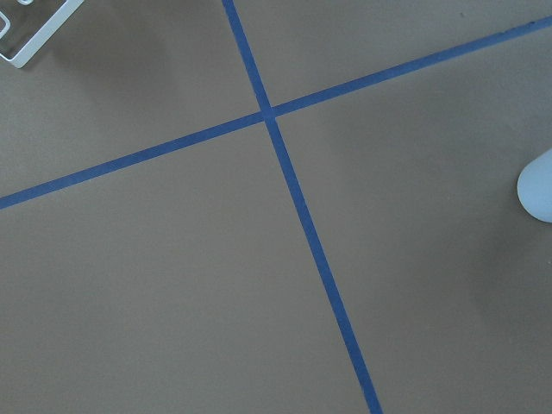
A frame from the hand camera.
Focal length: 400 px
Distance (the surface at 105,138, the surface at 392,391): 33.3 centimeters
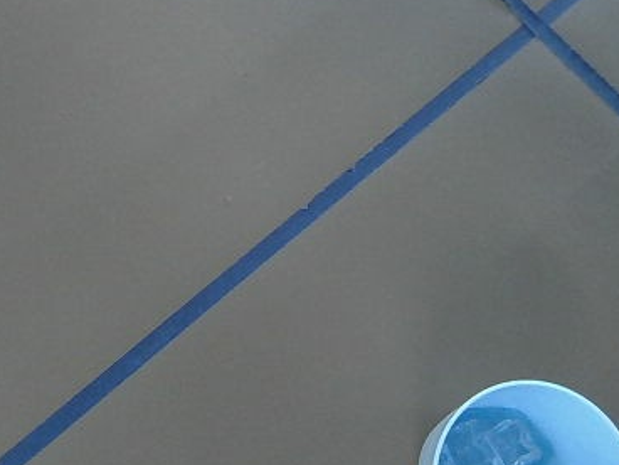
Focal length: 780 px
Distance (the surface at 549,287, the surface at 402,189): 8.8 centimeters
